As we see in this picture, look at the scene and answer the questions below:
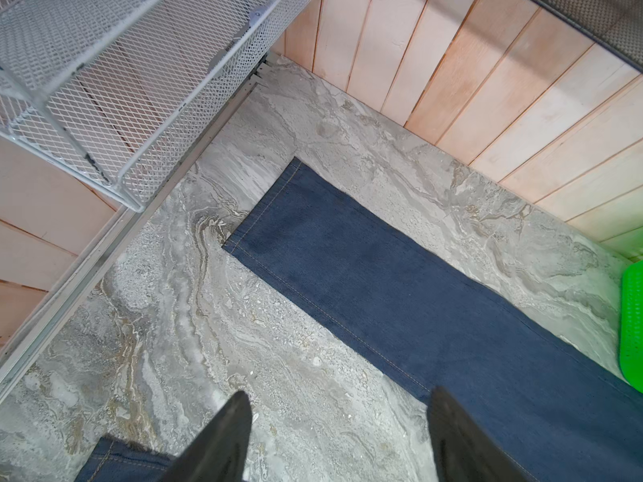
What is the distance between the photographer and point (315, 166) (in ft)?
1.362

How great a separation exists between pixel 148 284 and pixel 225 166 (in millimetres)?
173

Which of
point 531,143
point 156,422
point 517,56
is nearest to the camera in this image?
point 156,422

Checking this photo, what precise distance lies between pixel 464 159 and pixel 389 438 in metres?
0.436

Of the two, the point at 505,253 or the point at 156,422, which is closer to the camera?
the point at 156,422

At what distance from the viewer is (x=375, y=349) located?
1.125 feet

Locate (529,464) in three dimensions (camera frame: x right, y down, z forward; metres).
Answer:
(0.270, 0.271, 0.324)

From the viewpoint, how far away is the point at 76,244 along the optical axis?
0.364 metres

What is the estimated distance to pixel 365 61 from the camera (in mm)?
429

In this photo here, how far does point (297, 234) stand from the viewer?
37.6cm

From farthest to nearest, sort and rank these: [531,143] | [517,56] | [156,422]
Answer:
[531,143] → [517,56] → [156,422]

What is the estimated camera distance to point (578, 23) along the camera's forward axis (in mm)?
180

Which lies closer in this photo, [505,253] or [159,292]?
[159,292]

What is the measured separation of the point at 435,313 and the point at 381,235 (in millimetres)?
130

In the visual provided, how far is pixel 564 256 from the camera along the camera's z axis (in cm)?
43.0

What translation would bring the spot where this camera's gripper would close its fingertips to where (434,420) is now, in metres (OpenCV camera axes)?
(0.031, 0.001, -0.008)

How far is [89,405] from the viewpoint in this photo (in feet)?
0.953

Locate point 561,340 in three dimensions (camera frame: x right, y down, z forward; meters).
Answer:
(0.365, 0.142, 0.383)

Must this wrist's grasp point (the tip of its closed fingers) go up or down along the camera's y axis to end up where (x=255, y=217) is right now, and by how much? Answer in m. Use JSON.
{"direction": "up", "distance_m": 0.083}

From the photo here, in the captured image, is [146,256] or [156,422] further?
[146,256]

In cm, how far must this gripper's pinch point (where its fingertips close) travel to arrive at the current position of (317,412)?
25.9

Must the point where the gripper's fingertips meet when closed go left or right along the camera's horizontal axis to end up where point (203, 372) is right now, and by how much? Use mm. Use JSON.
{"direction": "left", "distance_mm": 138}

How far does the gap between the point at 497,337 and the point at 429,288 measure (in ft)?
0.392

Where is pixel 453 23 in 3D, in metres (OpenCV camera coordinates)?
(0.168, -0.256, 0.338)

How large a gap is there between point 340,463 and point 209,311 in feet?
0.737

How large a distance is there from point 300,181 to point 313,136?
78 millimetres

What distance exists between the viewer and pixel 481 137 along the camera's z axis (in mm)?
434
